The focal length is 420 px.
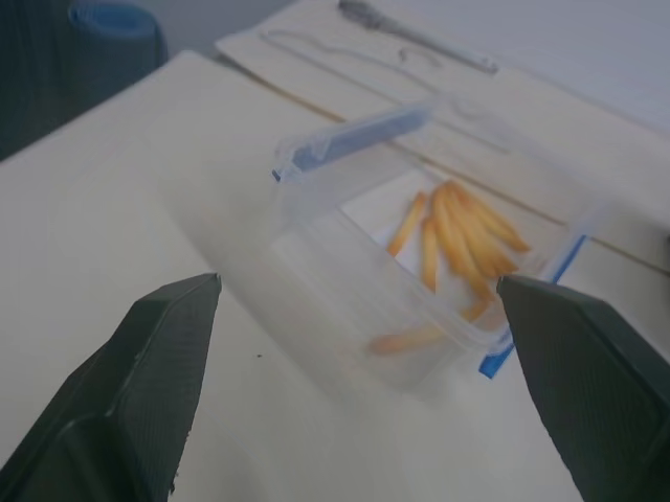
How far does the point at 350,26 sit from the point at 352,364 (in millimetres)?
456

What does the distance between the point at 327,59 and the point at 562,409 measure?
422 millimetres

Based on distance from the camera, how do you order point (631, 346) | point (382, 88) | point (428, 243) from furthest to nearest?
point (382, 88), point (428, 243), point (631, 346)

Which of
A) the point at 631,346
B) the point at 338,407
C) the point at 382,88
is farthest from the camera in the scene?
the point at 382,88

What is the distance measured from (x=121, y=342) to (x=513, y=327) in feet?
0.27

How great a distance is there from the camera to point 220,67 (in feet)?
1.18

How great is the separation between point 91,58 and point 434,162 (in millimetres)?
824

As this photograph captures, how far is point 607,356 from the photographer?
0.07 metres

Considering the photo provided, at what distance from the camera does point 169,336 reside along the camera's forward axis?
2.80 inches

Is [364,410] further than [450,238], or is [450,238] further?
[450,238]

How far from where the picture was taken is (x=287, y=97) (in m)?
0.34

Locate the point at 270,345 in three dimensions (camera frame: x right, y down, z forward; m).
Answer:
(-0.030, 0.044, 0.195)

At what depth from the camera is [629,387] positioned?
6.1 cm

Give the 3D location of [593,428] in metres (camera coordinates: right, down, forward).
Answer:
(0.043, 0.029, 0.068)

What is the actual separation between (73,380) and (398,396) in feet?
0.52

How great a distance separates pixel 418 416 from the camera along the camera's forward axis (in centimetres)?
18.9

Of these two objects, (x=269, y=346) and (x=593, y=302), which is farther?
(x=269, y=346)

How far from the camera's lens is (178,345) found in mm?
75

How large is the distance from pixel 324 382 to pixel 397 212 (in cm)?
13.3

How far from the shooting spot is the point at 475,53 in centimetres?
53.0

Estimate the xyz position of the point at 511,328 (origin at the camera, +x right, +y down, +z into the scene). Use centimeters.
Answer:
(4.1, 1.8, 9.7)

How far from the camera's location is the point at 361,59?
45.0 centimetres
